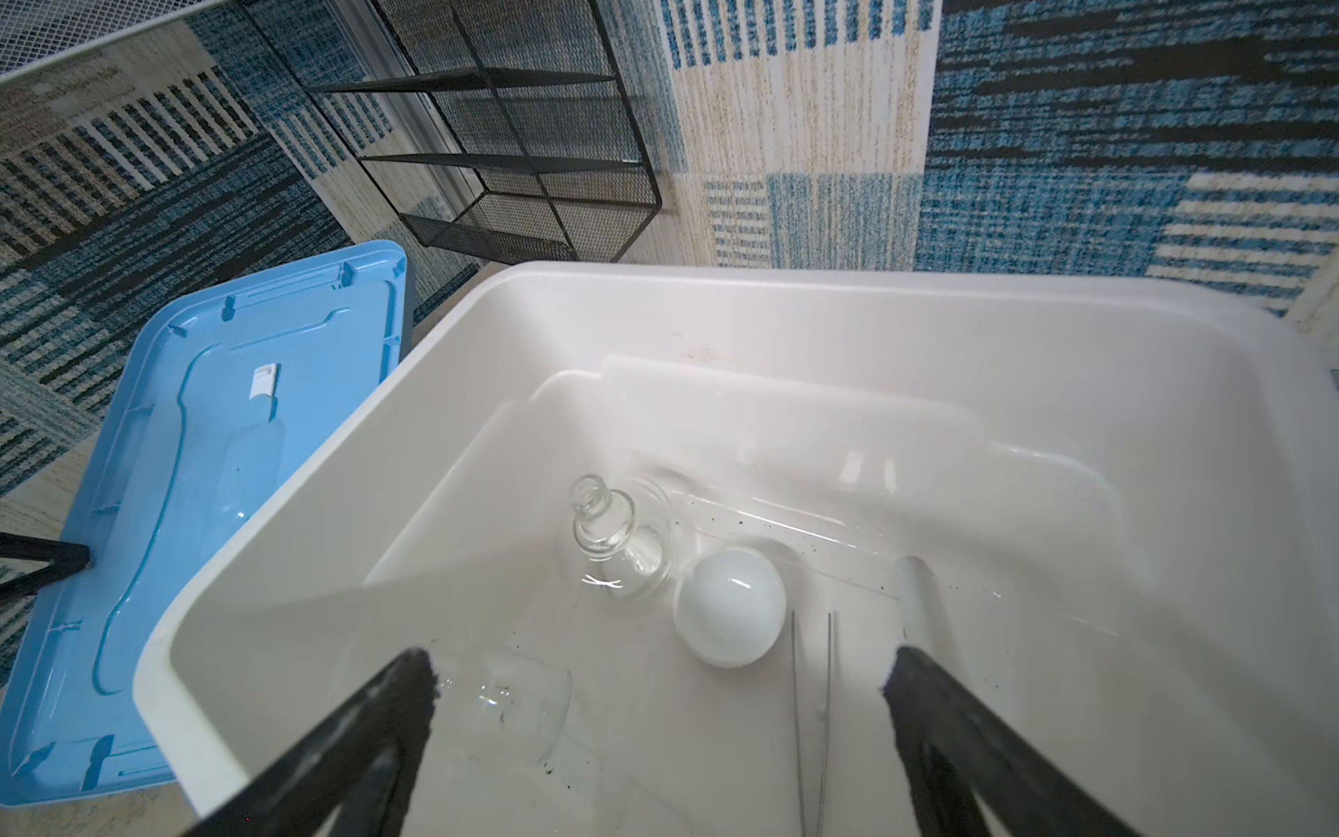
The side of the image the white bin at pixel [1081, 440] must move toward to reach the small white bowl at pixel [732, 591] is the left.
Which way the blue lid at pixel [253, 364] moves to reach the small white bowl at pixel [732, 591], left or right in the image: right.
The way the small white bowl at pixel [732, 591] must go, vertically in the frame, to land at the blue lid at pixel [253, 364] is up.
Pushing the white bin at pixel [1081, 440] to the small white bowl at pixel [732, 591] moves it, in depth from the camera, farther
